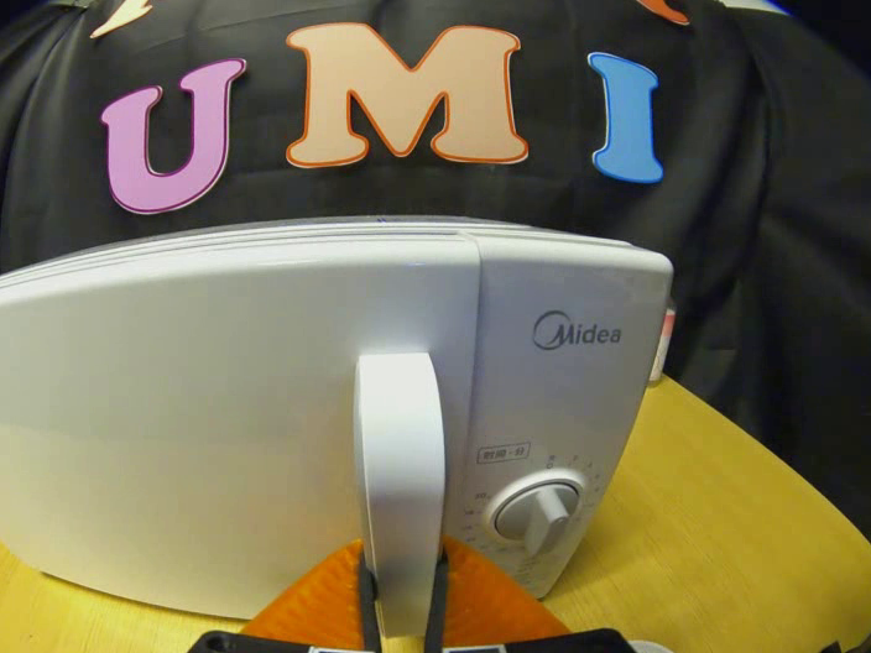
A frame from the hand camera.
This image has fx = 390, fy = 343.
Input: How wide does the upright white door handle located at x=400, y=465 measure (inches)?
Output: Maybe 0.8 in.
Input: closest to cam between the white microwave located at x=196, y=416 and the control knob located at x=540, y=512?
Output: It's the white microwave.
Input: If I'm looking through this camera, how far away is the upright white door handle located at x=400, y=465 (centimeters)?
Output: 9.0 cm.
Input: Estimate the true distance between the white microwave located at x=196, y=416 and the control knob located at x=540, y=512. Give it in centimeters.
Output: They're about 12.7 cm apart.
